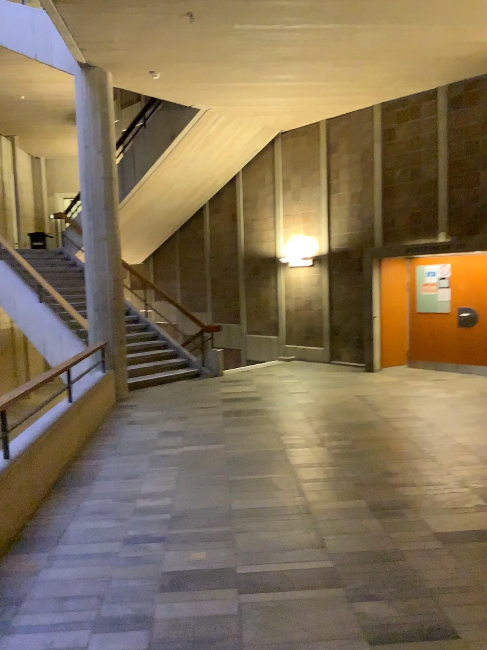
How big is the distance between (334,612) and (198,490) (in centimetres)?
181

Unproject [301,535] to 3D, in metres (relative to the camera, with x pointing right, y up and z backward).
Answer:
(0.40, -1.46, -3.60)

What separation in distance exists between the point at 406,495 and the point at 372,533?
2.20 feet

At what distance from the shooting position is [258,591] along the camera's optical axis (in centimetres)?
299

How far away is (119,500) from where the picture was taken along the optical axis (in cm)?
424

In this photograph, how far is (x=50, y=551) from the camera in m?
3.49

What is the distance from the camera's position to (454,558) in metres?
3.25

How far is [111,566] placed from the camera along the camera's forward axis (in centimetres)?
329

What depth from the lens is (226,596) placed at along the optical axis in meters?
2.96

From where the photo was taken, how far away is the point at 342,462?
15.6ft

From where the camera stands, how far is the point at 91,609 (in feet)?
9.48

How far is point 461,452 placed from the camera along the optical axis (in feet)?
15.4

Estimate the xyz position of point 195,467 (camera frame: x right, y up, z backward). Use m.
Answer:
(-0.43, -1.36, -4.89)

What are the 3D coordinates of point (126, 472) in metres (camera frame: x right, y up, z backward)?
(-1.03, -1.38, -4.81)
